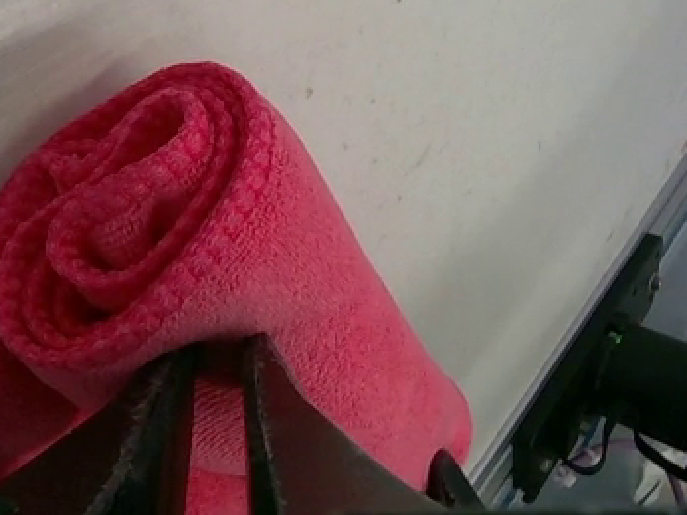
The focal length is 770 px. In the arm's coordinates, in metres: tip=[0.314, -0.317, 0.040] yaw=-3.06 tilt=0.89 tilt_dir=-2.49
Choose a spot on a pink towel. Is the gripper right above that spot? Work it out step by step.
Pink towel: pixel (175, 220)
Spot straight below the gripper: (115, 283)
Offset right in the picture: about -0.011 m (measured in the arm's xy plane; from this camera angle, the point appears right of the landing spot)
Offset up in the picture: about 0.029 m
Picture right, in the arm's axes = (cos(yaw), sin(yaw)) = (cos(-3.06), sin(-3.06)) = (-0.997, -0.082)
Picture up, in the arm's axes = (-sin(yaw), cos(yaw)) = (0.082, -0.997)
Move = offset right * picture right + offset up * picture up = -0.011 * (-0.997, -0.082) + 0.029 * (0.082, -0.997) = (0.013, -0.028) m
New position = tip + move = (0.314, -0.317) + (0.013, -0.028) = (0.327, -0.345) m
Length of the move = sqrt(0.013^2 + (-0.028)^2) = 0.031 m
Lined up (within 0.02 m)? 0.031 >= 0.02, so no
